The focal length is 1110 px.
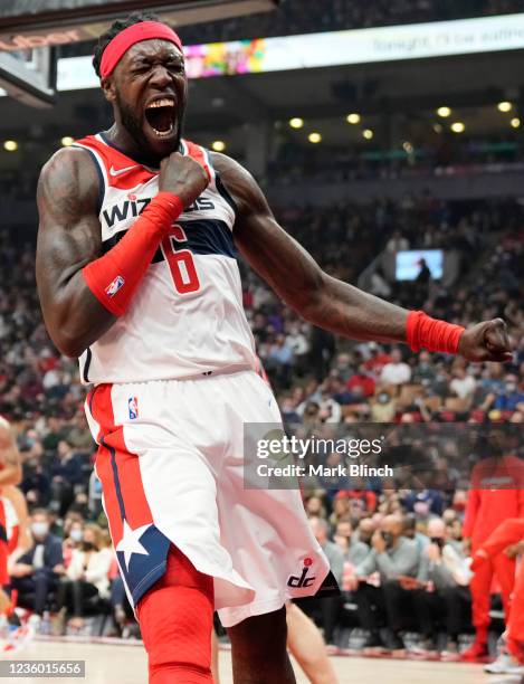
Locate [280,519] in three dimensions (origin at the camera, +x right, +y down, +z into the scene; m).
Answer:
(0.05, 0.46, 2.86)

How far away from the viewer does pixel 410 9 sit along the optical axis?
860 inches

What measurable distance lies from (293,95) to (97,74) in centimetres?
2269

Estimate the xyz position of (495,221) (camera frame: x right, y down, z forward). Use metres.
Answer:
(4.56, -2.35, 21.67)

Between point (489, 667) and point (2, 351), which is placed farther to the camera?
point (2, 351)

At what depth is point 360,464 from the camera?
3.21 m

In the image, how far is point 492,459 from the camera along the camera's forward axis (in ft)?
12.2

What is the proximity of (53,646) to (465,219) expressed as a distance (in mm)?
14725

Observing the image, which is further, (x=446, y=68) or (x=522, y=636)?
(x=446, y=68)

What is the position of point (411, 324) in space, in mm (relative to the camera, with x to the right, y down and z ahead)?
(401, -46, 2973)

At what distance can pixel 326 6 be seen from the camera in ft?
75.9

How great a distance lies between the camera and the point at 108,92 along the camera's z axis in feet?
9.61

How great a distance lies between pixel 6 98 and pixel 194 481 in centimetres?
2221

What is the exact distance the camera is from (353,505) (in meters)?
9.57

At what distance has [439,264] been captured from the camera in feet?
67.6

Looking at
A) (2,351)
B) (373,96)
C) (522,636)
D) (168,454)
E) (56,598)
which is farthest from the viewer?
(373,96)

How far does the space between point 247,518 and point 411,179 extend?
20527 mm

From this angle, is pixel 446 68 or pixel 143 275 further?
pixel 446 68

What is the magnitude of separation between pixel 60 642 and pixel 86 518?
230cm

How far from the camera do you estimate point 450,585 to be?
8.77 meters

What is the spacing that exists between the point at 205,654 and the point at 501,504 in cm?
562

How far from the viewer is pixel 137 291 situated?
276cm

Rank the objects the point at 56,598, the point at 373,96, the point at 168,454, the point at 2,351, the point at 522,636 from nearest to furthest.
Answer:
the point at 168,454 → the point at 522,636 → the point at 56,598 → the point at 2,351 → the point at 373,96
